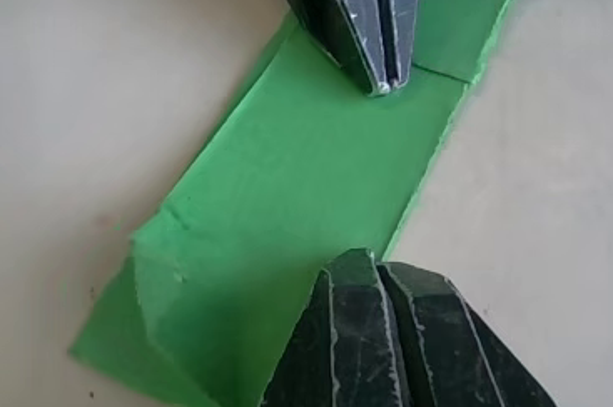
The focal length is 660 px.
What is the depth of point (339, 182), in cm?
11.4
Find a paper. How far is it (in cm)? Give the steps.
Pixel: (309, 174)
Opposite edges: (246, 86), (412, 198)
Span in the image = sqrt((412 - 246)^2 + (198 - 86)^2) = 200 px
Physical span ≈ 3.8 cm
Depth = focal length * physical span / span in the image = 660 * 3.8 / 200 = 12.5 cm
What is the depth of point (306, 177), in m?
0.115
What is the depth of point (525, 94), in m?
0.120
